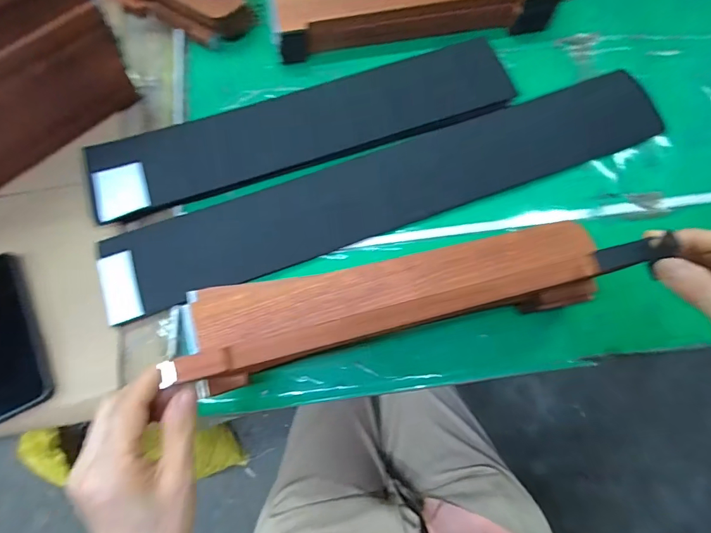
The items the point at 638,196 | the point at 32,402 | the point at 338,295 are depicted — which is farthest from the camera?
the point at 638,196

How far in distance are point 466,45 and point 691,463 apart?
3.361 feet

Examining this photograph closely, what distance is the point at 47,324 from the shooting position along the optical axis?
400mm

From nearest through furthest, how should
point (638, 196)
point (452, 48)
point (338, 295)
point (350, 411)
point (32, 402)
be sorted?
point (338, 295) → point (32, 402) → point (638, 196) → point (452, 48) → point (350, 411)

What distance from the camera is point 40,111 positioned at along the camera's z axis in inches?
17.37

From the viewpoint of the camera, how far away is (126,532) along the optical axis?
20.4 cm

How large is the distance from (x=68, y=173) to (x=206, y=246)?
19.3 centimetres

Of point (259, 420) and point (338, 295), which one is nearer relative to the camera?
point (338, 295)

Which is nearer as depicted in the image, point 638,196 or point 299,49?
point 638,196

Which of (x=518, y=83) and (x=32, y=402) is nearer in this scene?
(x=32, y=402)

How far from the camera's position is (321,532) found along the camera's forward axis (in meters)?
0.437

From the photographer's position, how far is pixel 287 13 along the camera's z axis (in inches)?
18.77

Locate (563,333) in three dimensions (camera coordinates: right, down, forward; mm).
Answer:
(216, 70, 420)

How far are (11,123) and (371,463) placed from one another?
0.588 meters

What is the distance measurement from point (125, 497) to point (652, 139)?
0.594 metres

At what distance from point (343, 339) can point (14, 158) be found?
457mm

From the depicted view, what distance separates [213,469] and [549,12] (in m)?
1.046

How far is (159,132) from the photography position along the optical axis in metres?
0.483

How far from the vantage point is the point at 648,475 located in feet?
3.120

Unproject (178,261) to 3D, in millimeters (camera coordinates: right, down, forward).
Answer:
(-186, -6, 417)

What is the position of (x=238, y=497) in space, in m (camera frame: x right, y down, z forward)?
(-0.280, 0.552, 0.947)

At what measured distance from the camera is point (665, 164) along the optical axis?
1.524 feet

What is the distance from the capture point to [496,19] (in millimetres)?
510
